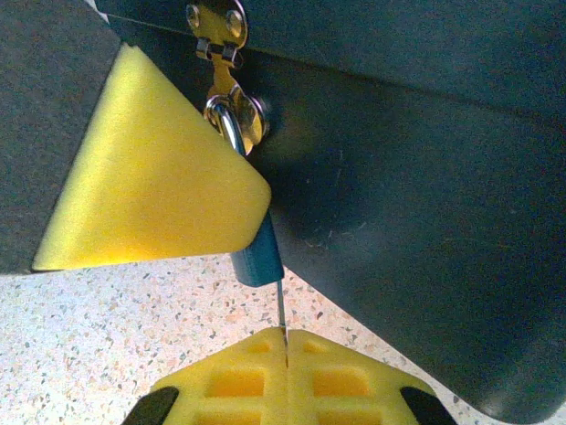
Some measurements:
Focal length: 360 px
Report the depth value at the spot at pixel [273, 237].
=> Around 8.8 cm
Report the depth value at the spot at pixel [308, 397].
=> Around 6.1 cm
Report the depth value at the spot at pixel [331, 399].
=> Around 6.0 cm
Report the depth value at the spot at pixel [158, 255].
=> Around 6.1 cm
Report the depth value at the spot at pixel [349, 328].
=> Around 15.2 cm
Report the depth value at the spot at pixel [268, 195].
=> Around 8.2 cm
